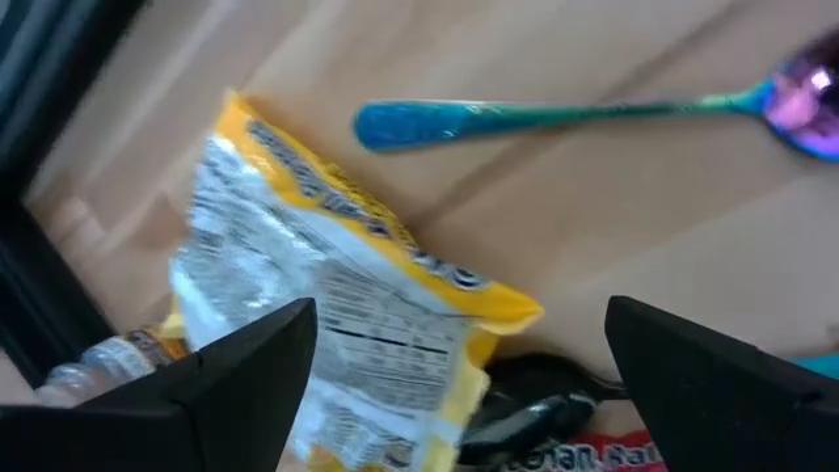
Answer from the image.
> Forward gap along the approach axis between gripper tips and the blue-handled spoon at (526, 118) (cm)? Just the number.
4.3
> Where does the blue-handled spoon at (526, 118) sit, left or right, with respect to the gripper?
right
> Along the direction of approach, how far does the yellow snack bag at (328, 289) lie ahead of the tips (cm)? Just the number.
1.8
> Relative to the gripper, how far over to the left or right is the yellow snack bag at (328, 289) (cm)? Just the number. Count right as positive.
-3.9
